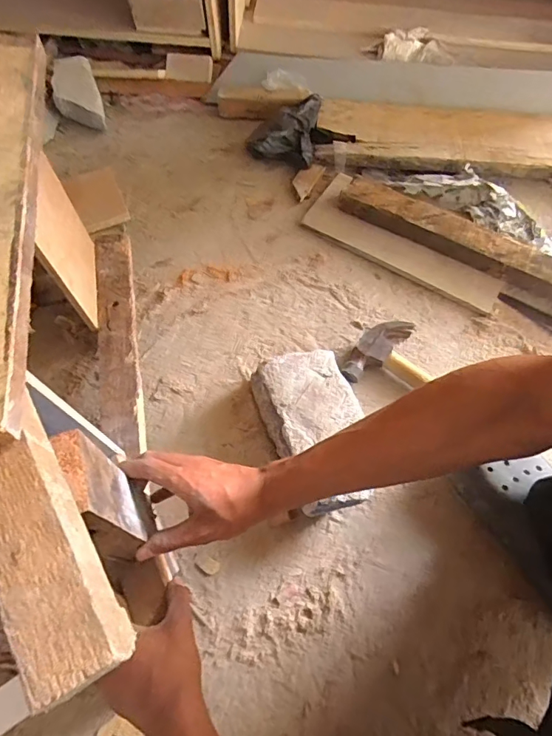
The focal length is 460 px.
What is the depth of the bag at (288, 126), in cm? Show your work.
Edge pixels: (246, 145), (313, 145)
Physical span ≈ 13.2 cm
Span in pixels = 313 - 246 = 67 px
Depth = focal length × physical span / span in pixels = 460 × 13.2 / 67 = 90.6 cm
